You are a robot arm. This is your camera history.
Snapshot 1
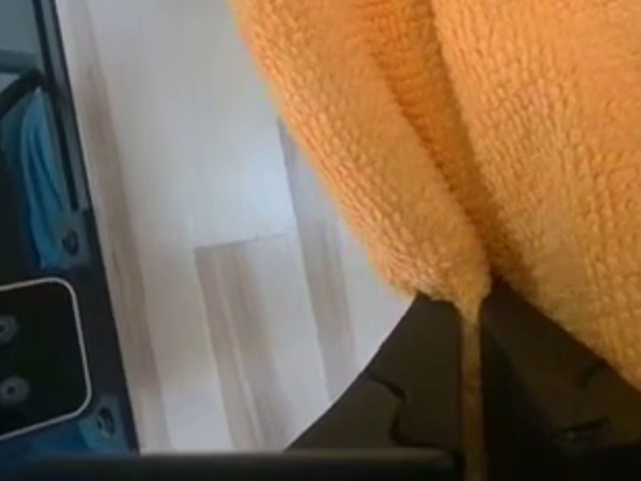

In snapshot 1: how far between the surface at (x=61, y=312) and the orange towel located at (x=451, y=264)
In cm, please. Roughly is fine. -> Roughly 15 cm.
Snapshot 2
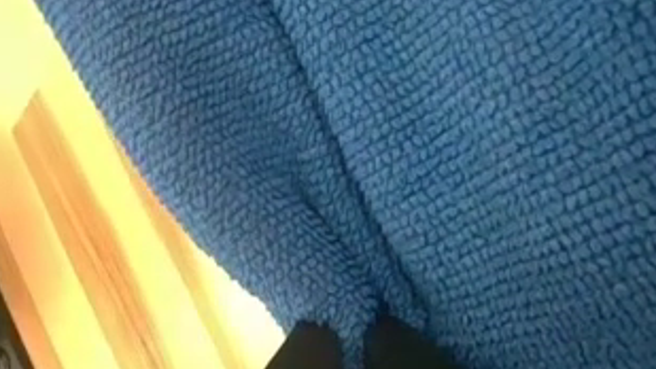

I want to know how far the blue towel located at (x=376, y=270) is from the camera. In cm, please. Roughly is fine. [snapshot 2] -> Its depth is about 10 cm.
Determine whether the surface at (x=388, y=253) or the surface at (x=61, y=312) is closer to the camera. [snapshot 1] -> The surface at (x=388, y=253), I think.
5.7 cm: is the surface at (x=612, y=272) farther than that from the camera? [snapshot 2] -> Yes.
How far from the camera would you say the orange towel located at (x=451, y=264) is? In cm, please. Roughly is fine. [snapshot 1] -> 9 cm, roughly.
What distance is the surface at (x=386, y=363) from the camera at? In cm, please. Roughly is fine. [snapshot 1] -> About 8 cm from the camera.
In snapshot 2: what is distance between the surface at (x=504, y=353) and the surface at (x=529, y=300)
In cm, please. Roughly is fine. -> Roughly 1 cm in a straight line.
